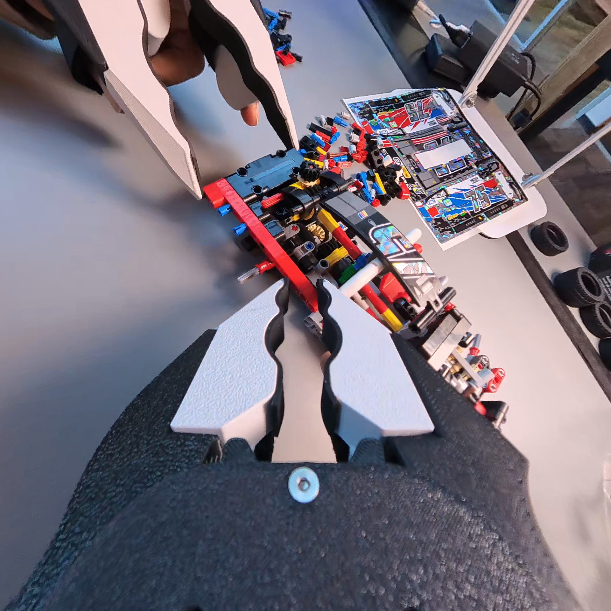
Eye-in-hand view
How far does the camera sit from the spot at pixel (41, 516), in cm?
11.6cm
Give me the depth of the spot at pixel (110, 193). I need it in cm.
17.5cm
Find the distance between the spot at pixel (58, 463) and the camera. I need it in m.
0.123m
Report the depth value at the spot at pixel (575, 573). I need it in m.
0.186m
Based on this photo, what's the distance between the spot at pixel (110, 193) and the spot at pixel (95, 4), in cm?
9.2cm
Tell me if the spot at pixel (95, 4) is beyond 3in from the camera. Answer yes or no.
yes
